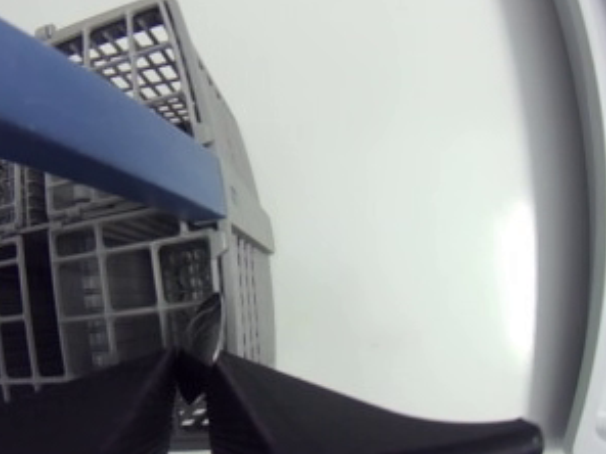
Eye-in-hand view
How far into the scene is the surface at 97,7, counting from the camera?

11.0 in

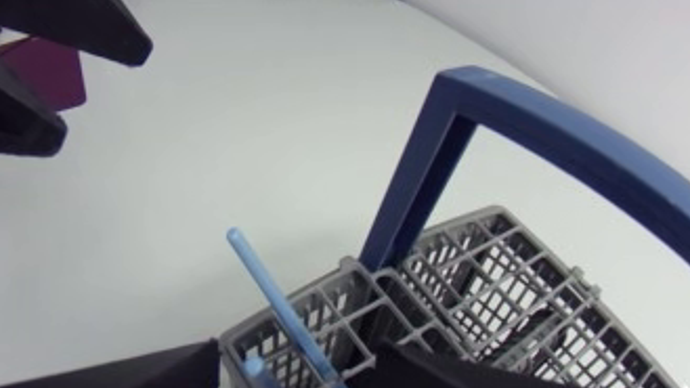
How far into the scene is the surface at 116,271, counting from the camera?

11.8 in

